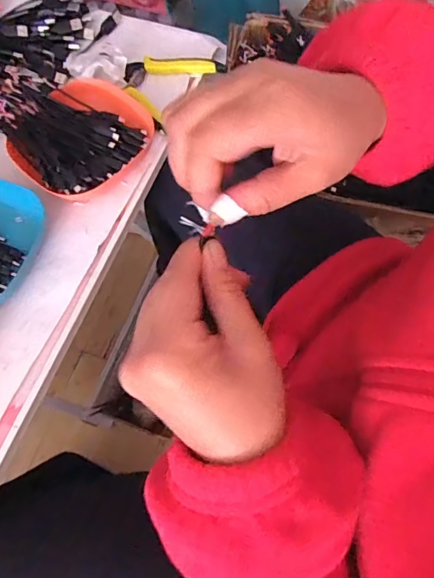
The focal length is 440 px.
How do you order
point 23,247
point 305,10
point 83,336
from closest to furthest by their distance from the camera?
point 23,247
point 305,10
point 83,336

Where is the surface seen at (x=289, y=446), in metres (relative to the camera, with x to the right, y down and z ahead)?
(0.038, 0.077, 0.226)

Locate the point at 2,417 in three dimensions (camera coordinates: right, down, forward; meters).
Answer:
(-0.181, 0.107, 0.409)

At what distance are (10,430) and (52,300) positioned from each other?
11.7cm

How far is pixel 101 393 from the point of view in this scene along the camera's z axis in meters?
0.820

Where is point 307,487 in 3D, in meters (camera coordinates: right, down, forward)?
(0.044, 0.092, 0.212)

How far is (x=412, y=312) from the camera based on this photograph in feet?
0.851

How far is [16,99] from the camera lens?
478mm

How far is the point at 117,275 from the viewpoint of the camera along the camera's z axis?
975 mm

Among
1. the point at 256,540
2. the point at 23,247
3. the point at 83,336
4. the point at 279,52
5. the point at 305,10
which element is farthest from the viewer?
the point at 83,336

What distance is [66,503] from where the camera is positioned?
443 millimetres

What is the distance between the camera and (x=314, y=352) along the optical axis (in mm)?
406

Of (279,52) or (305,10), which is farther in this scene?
(305,10)

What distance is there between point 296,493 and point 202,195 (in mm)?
149

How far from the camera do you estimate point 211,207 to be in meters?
0.226

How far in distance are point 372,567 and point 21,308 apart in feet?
1.168

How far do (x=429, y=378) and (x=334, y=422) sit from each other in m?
0.060

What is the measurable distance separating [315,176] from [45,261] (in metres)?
0.321

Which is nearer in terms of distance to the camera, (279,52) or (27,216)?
(27,216)

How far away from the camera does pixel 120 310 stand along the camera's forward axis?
97.9 cm

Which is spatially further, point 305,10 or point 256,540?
point 305,10

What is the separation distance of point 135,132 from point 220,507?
0.392 metres

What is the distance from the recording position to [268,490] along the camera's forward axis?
0.206 m
